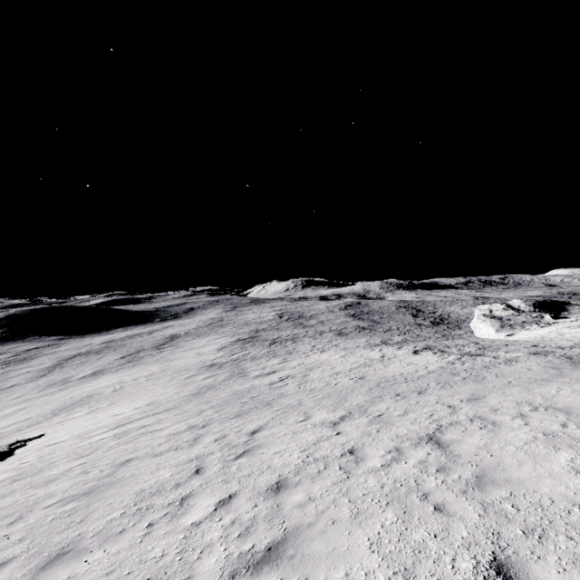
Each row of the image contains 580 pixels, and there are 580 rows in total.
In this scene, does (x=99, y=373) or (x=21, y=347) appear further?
(x=21, y=347)

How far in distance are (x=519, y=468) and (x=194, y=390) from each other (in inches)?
803

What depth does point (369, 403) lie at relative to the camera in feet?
38.0

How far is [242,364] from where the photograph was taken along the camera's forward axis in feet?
105

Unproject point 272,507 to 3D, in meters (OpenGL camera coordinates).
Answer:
(-0.35, -4.25, -5.67)

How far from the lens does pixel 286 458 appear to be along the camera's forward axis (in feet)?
25.3

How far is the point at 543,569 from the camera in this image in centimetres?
354

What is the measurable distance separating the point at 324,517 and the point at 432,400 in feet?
24.6

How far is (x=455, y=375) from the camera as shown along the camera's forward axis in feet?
47.6

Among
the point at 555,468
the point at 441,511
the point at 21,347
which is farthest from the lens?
the point at 21,347

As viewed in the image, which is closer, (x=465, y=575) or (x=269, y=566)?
(x=465, y=575)

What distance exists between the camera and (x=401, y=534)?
4449mm

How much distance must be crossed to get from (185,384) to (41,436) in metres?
10.0

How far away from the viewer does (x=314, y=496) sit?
5809 millimetres

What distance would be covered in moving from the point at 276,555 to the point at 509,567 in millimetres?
3110

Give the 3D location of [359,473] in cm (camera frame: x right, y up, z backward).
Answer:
(153, -406, -641)

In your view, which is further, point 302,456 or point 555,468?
point 302,456

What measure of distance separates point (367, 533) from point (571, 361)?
16.2 meters

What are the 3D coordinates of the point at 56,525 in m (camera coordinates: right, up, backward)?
(-5.03, -5.07, -6.25)

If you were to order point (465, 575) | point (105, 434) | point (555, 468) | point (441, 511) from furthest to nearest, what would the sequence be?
point (105, 434) > point (555, 468) > point (441, 511) > point (465, 575)

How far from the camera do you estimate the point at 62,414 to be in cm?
2425

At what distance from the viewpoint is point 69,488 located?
317 inches

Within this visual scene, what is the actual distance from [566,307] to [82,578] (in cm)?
5900
